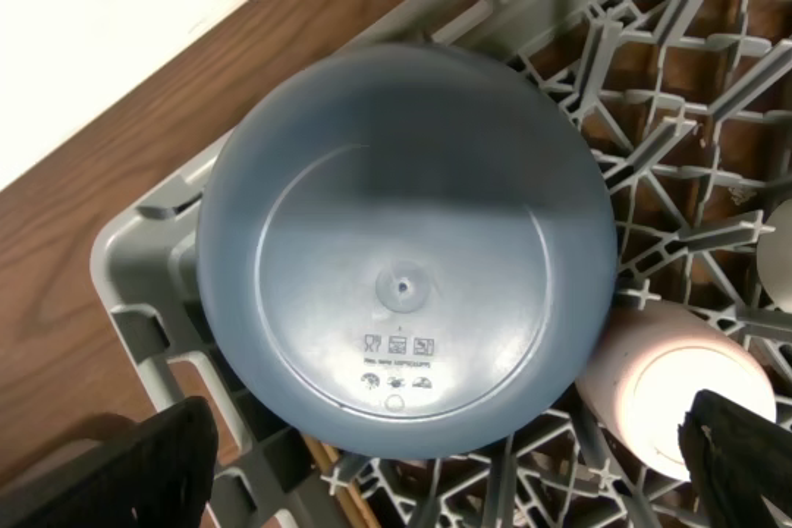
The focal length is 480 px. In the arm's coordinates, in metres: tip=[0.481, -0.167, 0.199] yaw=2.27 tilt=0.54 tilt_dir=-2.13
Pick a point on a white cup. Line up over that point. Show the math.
White cup: pixel (666, 357)
Going straight down, the gripper lands at: (487, 367)
Offset right in the picture ~ 0.068 m
Offset up in the picture ~ 0.007 m
Picture right, in the arm's axes = (cos(yaw), sin(yaw)) = (cos(2.27), sin(2.27)) = (-0.644, 0.765)
Picture up, in the arm's axes = (-sin(yaw), cos(yaw)) = (-0.765, -0.644)
Move = offset right * picture right + offset up * picture up = 0.068 * (-0.644, 0.765) + 0.007 * (-0.765, -0.644) = (-0.049, 0.048) m
Goal = tip + move = (0.481, -0.167) + (-0.049, 0.048) = (0.432, -0.119) m
Length of the move = sqrt((-0.049)**2 + 0.048**2) = 0.069 m
Lined up before moving (within 0.02 m)? 0.069 >= 0.02, so no
